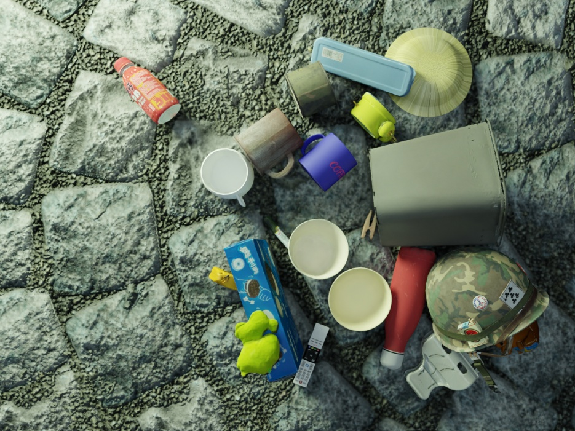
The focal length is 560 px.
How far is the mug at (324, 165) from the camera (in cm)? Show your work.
Edges: (308, 137), (342, 177)
Physical size: about 10.2 cm
Size in the image = sqrt((342 - 308)^2 + (177 - 137)^2) = 52 px
Distance from the camera = focal length * physical size / size in the image = 560 * 10.2 / 52 = 109.8 cm
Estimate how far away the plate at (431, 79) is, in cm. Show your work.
Edges: (428, 27), (428, 117)
Physical size: about 18.0 cm
Size in the image = 117 - 27 = 90 px
Distance from the camera = focal length * physical size / size in the image = 560 * 18.0 / 90 = 112.0 cm
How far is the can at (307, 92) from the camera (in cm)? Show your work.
Edges: (302, 67), (321, 110)
Physical size: about 9.2 cm
Size in the image = sqrt((321 - 302)^2 + (110 - 67)^2) = 47 px
Distance from the camera = focal length * physical size / size in the image = 560 * 9.2 / 47 = 109.6 cm
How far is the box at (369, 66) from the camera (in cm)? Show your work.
Edges: (313, 48), (412, 83)
Physical size: about 20.9 cm
Size in the image = sqrt((412 - 313)^2 + (83 - 48)^2) = 105 px
Distance from the camera = focal length * physical size / size in the image = 560 * 20.9 / 105 = 111.5 cm
